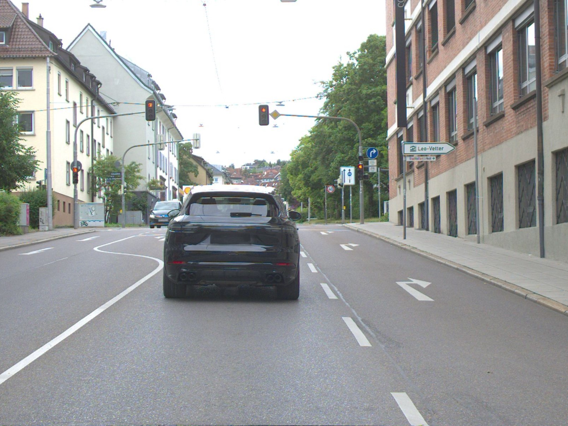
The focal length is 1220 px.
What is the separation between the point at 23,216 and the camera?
164 feet

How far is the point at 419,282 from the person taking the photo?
73.4 ft

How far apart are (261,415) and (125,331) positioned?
213 inches

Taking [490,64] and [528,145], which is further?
[490,64]

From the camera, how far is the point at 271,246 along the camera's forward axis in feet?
54.3

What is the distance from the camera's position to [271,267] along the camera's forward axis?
654 inches

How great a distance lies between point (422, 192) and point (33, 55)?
36241mm

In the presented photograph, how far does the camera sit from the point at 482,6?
37.7 m

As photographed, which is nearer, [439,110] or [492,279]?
[492,279]

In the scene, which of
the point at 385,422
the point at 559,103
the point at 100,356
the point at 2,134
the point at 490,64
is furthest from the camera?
the point at 2,134

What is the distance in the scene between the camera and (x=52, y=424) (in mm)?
8166

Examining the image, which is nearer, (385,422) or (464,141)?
(385,422)

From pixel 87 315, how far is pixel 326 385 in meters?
6.33

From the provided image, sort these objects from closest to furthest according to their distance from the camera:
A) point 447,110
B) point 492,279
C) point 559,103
point 492,279
point 559,103
point 447,110

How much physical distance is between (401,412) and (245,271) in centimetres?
794

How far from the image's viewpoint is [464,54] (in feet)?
133

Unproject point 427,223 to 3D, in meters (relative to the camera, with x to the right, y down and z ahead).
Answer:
(5.95, 0.42, 50.26)

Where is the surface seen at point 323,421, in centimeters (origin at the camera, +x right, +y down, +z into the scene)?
(27, 142, 838)

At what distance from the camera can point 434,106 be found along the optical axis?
47.0 metres

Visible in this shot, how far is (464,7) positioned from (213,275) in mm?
26928

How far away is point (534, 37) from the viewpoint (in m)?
30.7

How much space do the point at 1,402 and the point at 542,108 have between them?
2192 cm

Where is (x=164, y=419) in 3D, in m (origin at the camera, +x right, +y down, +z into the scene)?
(-0.83, 1.41, 8.36)
